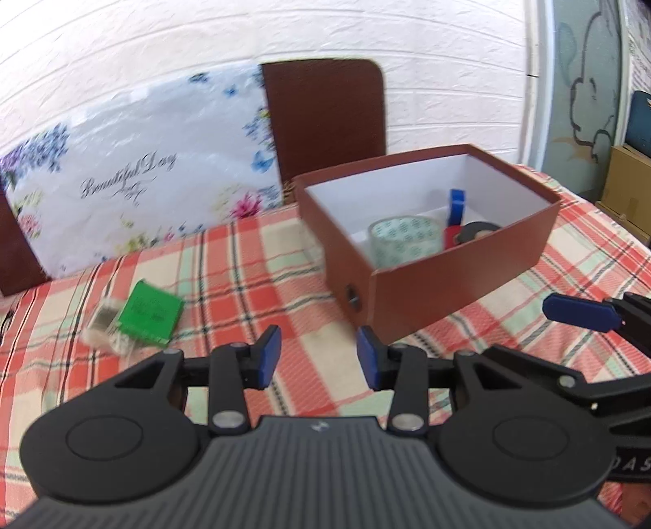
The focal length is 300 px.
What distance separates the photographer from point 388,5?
386 mm

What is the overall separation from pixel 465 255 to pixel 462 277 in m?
0.03

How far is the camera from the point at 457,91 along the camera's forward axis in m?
0.53

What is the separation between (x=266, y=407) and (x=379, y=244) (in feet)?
0.65

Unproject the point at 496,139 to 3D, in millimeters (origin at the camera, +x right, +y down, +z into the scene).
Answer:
(460, -315, 634)

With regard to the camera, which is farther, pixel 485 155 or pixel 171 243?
pixel 171 243

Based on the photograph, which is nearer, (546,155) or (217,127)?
(217,127)

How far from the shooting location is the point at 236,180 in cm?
46.4

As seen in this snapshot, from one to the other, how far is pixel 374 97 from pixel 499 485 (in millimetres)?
545

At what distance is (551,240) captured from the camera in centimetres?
38.0

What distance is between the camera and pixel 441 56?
1.547 feet

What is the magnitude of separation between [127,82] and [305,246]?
37.3 cm

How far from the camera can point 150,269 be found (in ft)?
1.30

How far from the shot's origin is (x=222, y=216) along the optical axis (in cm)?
48.9

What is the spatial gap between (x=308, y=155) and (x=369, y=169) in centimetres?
15.5

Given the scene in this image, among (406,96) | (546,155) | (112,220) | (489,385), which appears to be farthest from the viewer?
(546,155)

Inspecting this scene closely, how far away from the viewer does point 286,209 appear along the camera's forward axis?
494 millimetres

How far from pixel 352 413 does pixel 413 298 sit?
10.8 centimetres

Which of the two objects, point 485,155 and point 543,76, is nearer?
point 485,155

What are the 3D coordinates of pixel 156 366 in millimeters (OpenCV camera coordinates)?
(-51, 33, 82)

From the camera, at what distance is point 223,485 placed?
1.61 inches

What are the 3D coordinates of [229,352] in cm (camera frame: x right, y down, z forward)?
(-2.9, 3.0, 9.6)

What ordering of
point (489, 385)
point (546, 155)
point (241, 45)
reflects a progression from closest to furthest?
point (489, 385), point (241, 45), point (546, 155)
